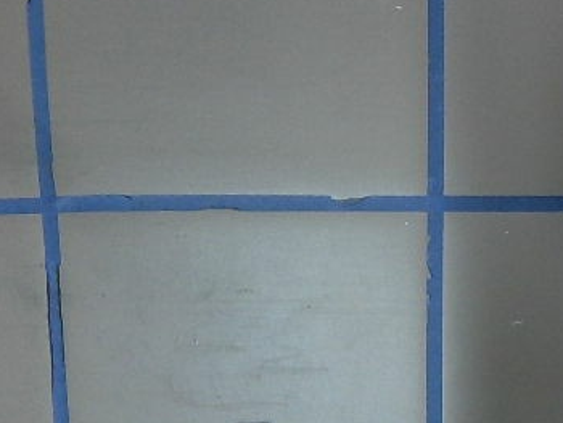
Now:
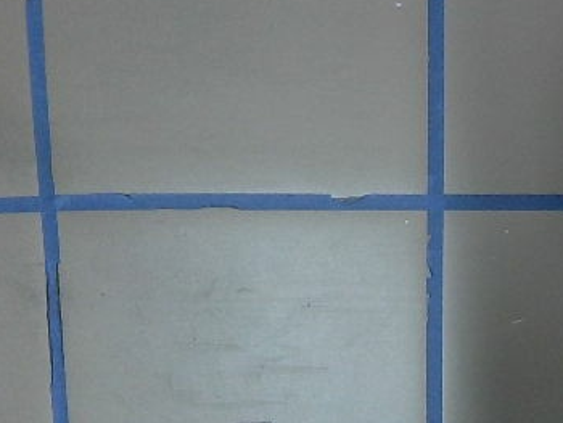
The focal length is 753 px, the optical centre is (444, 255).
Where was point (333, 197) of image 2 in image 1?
[334, 198]
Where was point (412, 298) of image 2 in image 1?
[412, 299]
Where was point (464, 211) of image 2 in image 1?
[464, 212]
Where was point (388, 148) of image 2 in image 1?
[388, 150]
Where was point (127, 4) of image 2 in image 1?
[129, 6]
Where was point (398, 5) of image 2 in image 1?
[398, 7]
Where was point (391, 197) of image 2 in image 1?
[392, 198]
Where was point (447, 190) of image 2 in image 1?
[448, 191]
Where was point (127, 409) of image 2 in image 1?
[128, 410]
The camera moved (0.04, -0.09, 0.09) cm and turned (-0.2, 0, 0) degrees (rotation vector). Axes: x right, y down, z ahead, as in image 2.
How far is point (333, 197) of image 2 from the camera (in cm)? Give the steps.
In image 1: (334, 198)
Lens distortion: small
Corrected for the turn = (334, 198) rotated by (0.2, 0, 0) degrees = (334, 195)
Disparity in y = 195 - 197 = -2 px, too small to triangulate
Estimated depth: about 45.3 cm
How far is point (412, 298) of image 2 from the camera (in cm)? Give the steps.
In image 1: (412, 299)
Lens distortion: small
Corrected for the turn = (412, 299) rotated by (0.2, 0, 0) degrees = (412, 296)
Disparity in y = 296 - 298 = -2 px, too small to triangulate
Estimated depth: about 46.0 cm
